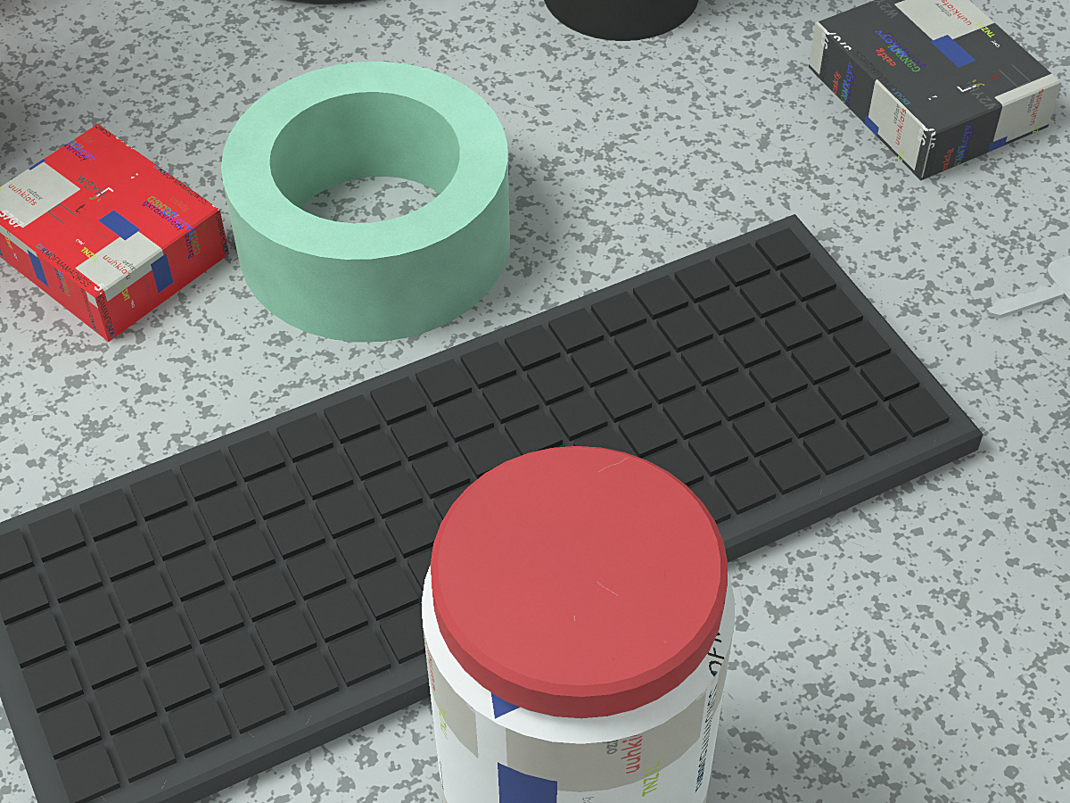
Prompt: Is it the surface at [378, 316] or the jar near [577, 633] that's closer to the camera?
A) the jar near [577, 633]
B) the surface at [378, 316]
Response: A

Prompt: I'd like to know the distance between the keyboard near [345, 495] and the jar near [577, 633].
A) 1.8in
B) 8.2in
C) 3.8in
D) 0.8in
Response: B

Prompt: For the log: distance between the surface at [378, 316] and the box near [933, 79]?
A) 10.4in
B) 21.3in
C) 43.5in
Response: A

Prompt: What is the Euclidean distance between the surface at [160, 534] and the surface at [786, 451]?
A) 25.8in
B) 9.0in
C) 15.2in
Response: B

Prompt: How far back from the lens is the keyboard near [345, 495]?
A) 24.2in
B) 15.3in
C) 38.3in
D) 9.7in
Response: A

